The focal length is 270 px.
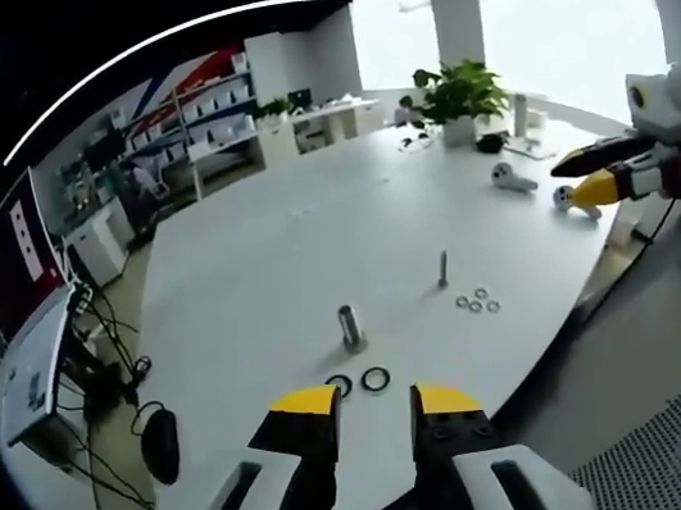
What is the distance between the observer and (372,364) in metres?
0.30

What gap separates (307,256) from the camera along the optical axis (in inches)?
19.99

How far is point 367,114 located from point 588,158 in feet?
11.62

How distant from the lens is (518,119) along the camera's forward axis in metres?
0.92

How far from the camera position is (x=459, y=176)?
0.68m

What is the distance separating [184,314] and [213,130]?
17.013ft

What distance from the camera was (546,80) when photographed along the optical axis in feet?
4.91

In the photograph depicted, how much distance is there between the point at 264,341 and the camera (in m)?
0.36

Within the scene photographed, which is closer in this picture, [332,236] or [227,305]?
[227,305]

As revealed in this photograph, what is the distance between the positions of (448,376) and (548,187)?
2.001 ft

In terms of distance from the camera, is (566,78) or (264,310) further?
(566,78)

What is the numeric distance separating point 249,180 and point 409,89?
10.042 feet

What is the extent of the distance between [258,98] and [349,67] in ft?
6.13

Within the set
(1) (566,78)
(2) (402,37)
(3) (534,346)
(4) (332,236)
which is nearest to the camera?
(3) (534,346)

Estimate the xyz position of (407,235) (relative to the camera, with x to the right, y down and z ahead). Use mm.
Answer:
(124, -38, 496)

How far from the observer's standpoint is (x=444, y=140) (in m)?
0.96

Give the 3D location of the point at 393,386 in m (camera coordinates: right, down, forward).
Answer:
(0.056, 0.146, 0.272)

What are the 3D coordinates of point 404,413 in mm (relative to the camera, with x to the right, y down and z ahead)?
(63, 165, 243)

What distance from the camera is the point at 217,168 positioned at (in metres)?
4.87

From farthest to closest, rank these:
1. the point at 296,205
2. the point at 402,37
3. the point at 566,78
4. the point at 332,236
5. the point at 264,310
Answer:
the point at 402,37 > the point at 566,78 > the point at 296,205 > the point at 332,236 > the point at 264,310

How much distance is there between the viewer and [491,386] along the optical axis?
0.24 m

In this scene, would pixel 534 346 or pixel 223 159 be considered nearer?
pixel 534 346

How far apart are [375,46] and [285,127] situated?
196.7 centimetres
